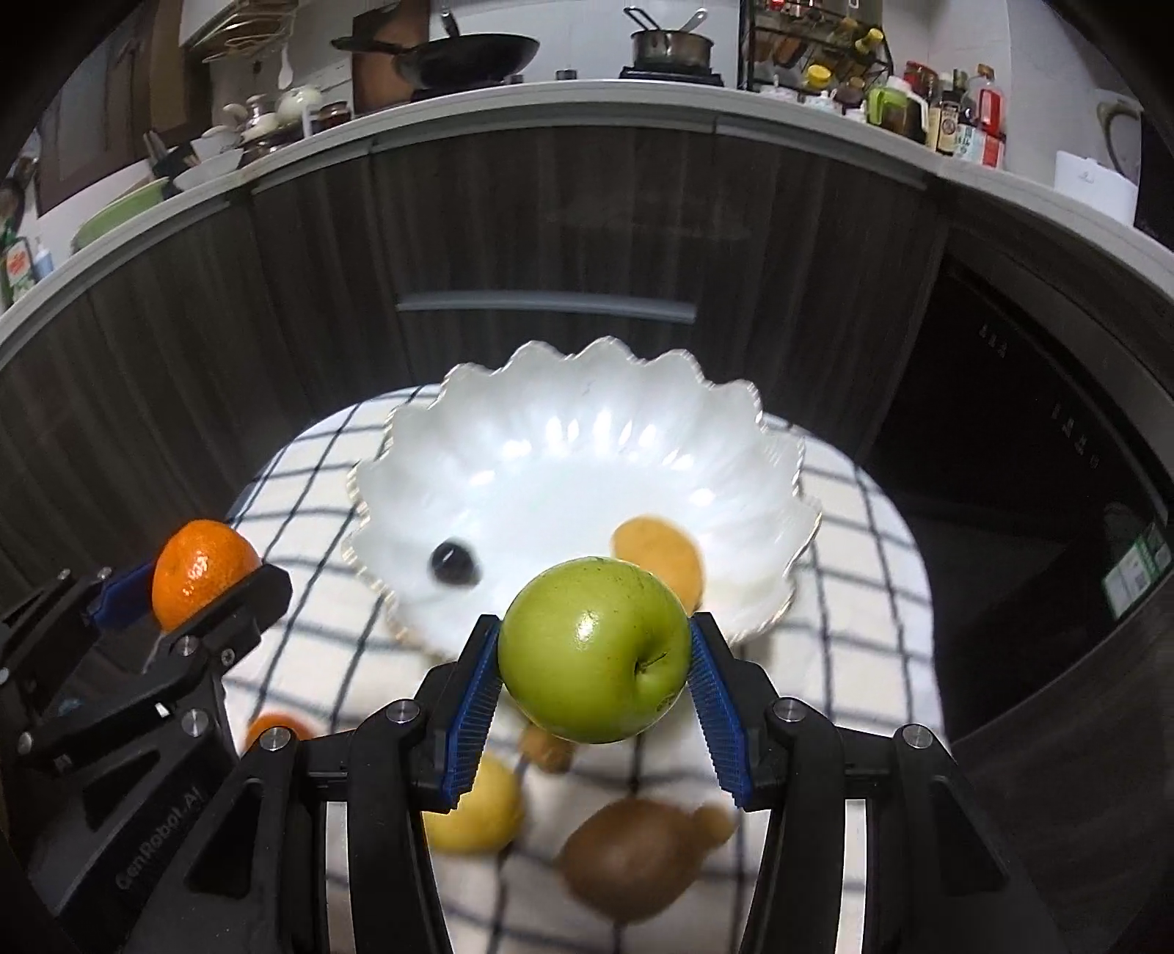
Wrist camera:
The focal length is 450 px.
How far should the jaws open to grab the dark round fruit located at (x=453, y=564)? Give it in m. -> 0.031 m
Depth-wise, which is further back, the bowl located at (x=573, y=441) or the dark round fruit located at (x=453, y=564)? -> the bowl
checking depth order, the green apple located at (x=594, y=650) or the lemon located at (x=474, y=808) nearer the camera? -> the green apple
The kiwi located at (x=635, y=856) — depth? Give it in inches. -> 5.5 in
